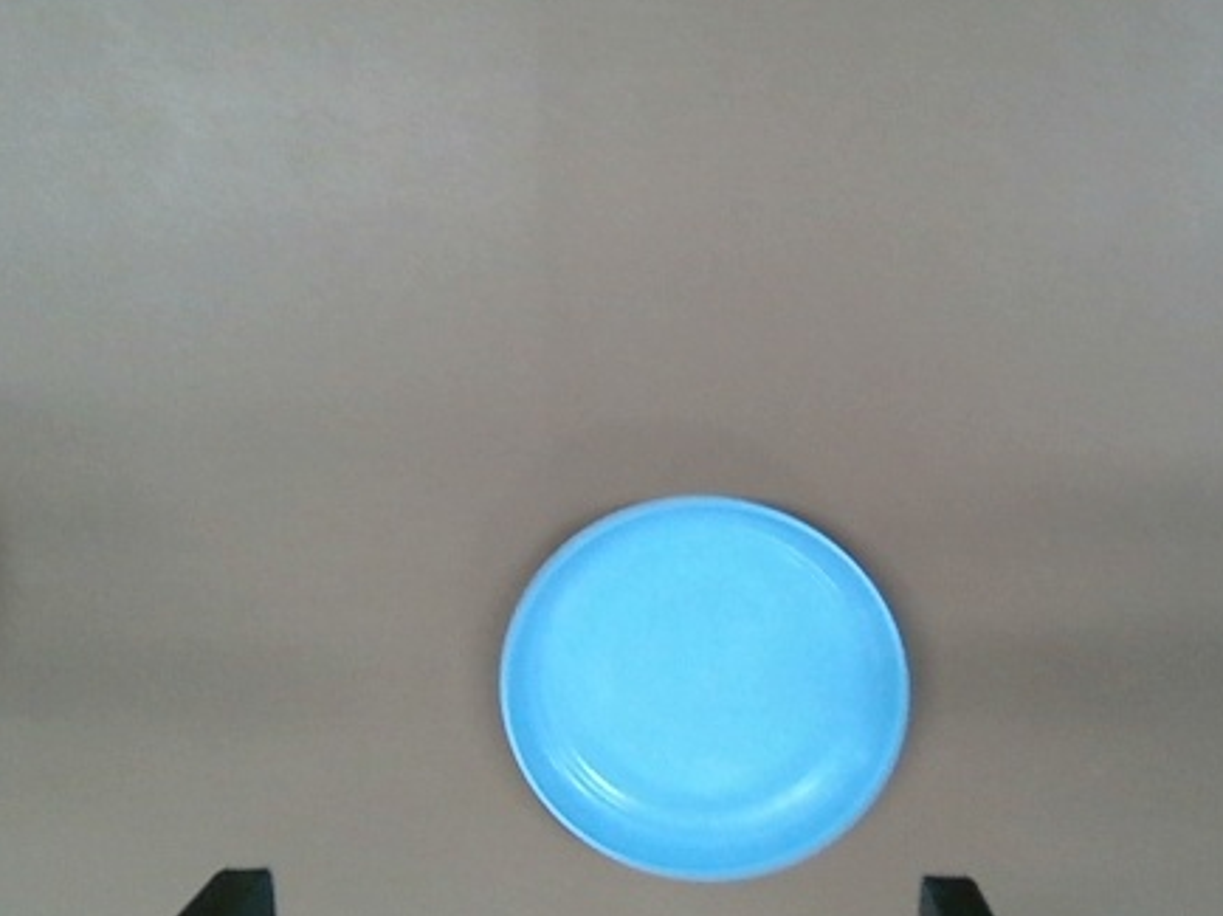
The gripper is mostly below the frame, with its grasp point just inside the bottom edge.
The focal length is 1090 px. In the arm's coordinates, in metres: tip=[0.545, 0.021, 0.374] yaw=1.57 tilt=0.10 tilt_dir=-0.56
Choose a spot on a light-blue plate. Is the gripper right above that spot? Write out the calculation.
Light-blue plate: at (703, 675)
Going straight down, the gripper lands at: (689, 475)
Gap right in the picture: about 0.006 m
Gap up in the picture: about -0.099 m
Picture right, in the arm's axes = (cos(yaw), sin(yaw)) = (cos(1.57), sin(1.57)) = (0.001, 1.000)
Picture up, in the arm's axes = (-sin(yaw), cos(yaw)) = (-1.000, 0.001)
Move = gap right * picture right + gap up * picture up = 0.006 * (0.001, 1.000) + (-0.099) * (-1.000, 0.001) = (0.099, 0.006) m
New position = tip + move = (0.545, 0.021) + (0.099, 0.006) = (0.644, 0.027) m
Length of the move = sqrt(0.099^2 + 0.006^2) = 0.099 m
Lined up (within 0.02 m)? 0.099 >= 0.02, so no
